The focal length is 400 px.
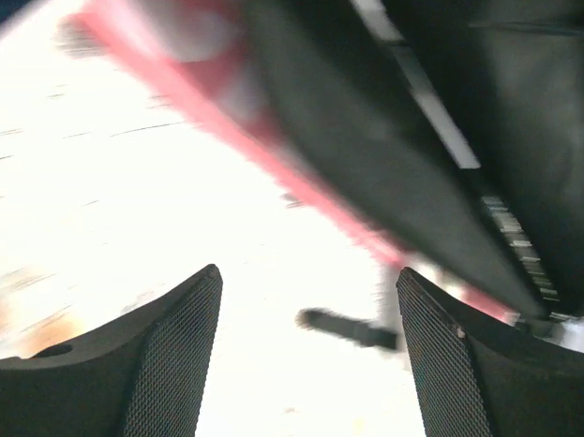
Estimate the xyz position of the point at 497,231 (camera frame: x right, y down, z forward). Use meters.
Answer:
(0.191, 0.012, 0.362)

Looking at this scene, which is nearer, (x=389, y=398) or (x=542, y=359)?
(x=542, y=359)

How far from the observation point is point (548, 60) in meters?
0.241

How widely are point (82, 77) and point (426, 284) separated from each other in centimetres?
23.8

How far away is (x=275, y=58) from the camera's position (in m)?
0.262

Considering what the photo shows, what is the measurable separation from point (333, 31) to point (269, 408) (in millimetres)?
283

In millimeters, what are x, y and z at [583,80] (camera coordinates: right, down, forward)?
(185, -88, 243)

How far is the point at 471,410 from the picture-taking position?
77 millimetres

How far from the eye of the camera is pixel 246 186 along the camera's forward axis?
11.94 inches

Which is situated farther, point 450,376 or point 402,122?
point 402,122

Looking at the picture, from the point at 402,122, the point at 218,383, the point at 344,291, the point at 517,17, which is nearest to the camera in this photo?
the point at 517,17

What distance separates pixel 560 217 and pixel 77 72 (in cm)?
36.7

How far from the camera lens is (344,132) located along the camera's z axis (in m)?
0.293

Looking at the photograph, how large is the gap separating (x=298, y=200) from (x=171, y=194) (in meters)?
0.100

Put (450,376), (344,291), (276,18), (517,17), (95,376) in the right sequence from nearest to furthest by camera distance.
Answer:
(95,376)
(450,376)
(517,17)
(276,18)
(344,291)

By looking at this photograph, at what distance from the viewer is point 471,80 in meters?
0.278

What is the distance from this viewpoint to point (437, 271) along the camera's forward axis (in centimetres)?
37.8

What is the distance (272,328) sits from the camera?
31.1 cm

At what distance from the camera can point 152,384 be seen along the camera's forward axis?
0.084 m

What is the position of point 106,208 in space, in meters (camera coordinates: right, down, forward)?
(-0.114, -0.006, 0.256)

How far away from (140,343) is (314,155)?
0.226 m

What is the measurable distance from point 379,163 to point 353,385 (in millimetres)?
194

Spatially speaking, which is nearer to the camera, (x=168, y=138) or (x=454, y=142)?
(x=168, y=138)
